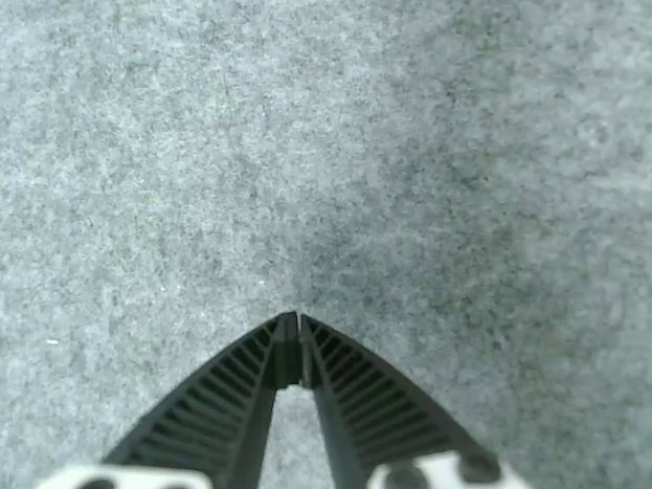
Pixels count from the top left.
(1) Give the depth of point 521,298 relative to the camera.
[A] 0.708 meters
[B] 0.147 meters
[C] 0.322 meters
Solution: [B]
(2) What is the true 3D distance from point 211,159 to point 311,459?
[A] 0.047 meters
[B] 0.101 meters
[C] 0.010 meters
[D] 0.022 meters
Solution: [B]
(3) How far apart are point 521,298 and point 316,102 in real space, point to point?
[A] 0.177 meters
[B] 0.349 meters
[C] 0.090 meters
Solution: [C]
